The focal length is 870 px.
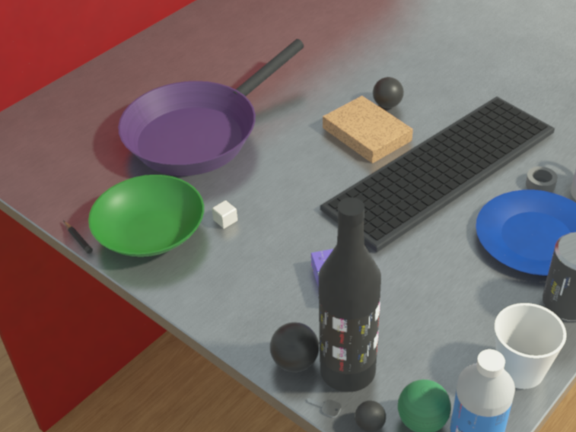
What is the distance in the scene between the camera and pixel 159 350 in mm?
2348

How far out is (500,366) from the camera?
97.5 cm

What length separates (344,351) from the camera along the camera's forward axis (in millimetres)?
1087

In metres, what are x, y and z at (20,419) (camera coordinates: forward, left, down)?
(2.203, 0.681, 0.519)

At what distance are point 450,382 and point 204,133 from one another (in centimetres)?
65.6

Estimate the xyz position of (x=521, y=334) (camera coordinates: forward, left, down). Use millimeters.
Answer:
(1162, -313, 159)

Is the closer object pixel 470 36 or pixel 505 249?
pixel 505 249

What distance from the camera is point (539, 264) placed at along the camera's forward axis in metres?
1.286

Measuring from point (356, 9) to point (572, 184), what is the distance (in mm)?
673

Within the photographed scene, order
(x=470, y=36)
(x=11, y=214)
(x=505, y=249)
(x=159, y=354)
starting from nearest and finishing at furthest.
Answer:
(x=505, y=249) < (x=11, y=214) < (x=470, y=36) < (x=159, y=354)

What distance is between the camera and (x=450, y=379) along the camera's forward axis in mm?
1155

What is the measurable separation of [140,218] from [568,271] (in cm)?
66.2

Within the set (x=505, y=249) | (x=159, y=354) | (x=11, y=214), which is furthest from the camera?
(x=159, y=354)

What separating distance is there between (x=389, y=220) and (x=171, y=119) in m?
0.474

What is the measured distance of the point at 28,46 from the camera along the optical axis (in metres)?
1.613

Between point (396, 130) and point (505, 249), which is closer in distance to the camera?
point (505, 249)

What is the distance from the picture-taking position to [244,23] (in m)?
1.827

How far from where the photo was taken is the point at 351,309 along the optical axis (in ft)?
3.377

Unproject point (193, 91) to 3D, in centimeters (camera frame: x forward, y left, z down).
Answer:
(160.3, 17.5, -23.0)

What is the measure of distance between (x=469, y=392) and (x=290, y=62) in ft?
2.955

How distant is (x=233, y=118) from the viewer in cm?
158.1

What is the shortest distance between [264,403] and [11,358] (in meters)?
0.639

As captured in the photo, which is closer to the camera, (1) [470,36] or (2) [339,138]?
(2) [339,138]
